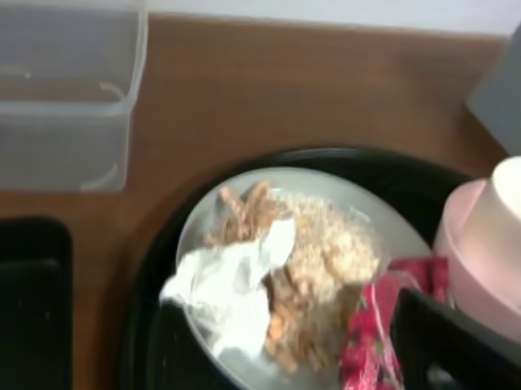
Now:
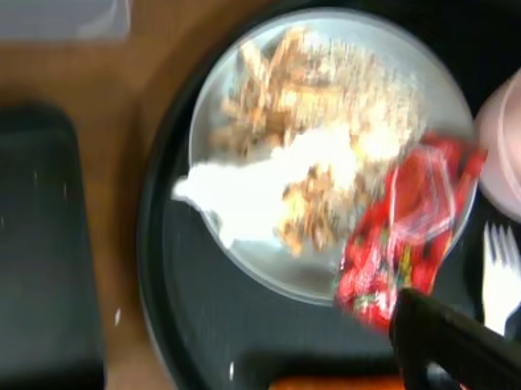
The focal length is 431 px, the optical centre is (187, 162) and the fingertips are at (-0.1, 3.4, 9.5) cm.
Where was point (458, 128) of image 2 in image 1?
[419, 256]
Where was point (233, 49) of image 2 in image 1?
[213, 192]
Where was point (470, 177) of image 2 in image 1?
[442, 290]
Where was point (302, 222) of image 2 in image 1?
[292, 343]
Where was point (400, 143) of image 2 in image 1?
[370, 269]
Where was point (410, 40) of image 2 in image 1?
[359, 189]
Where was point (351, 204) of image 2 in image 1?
[337, 326]
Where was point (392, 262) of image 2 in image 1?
[393, 373]
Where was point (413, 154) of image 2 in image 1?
[385, 277]
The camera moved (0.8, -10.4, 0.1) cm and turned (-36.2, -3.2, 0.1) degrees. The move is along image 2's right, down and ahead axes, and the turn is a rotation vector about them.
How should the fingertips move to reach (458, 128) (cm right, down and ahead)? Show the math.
Same point in image 1: (419, 256)
Lens distortion: small
With the camera's turn undone = (419, 256) rotated by (36.2, 3.2, -0.1) degrees = (469, -31)
Disparity in y = -31 - 128 = -159 px
Pixels from centre = -31 - 162 = -193 px
Depth = (focal length × move down - pixels from centre × move ahead) / disparity = (431 × (-10.4) - (-193) × 0.1) / (-159) = (-4482.4 - (-19.3)) / (-159) = -4463.1 / (-159) = 28.1 cm
Right of the camera = (x - centre x) × depth / focal length = (458 - 187) × 28.1 / 431 = 17.7 cm
Down from the camera = (y - centre y) × depth / focal length = (128 - 162) × 28.1 / 431 = -2.2 cm
Offset = (right, down, depth) - fingertips = (17.7, -2.2, 28.1) - (-0.1, 3.4, 9.5) = (17.8, -5.6, 18.6) cm
Would closing now pinch that exact spot? no
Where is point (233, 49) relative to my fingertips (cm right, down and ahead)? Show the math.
Same point in image 1: (213, 192)
Lens distortion: small
With the camera's turn undone = (213, 192) rotated by (36.2, 3.2, -0.1) degrees = (245, -110)
Disparity in y = -110 - 49 = -159 px
Pixels from centre = -110 - 162 = -272 px
Depth = (focal length × move down - pixels from centre × move ahead) / disparity = (431 × (-10.4) - (-272) × 0.1) / (-159) = (-4482.4 - (-27.2)) / (-159) = -4455.2 / (-159) = 28.0 cm
Right of the camera = (x - centre x) × depth / focal length = (233 - 187) × 28.0 / 431 = 3.0 cm
Down from the camera = (y - centre y) × depth / focal length = (49 - 162) × 28.0 / 431 = -7.3 cm
Offset = (right, down, depth) - fingertips = (3.0, -7.3, 28.0) - (-0.1, 3.4, 9.5) = (3.1, -10.7, 18.5) cm
Would closing now pinch that exact spot? no
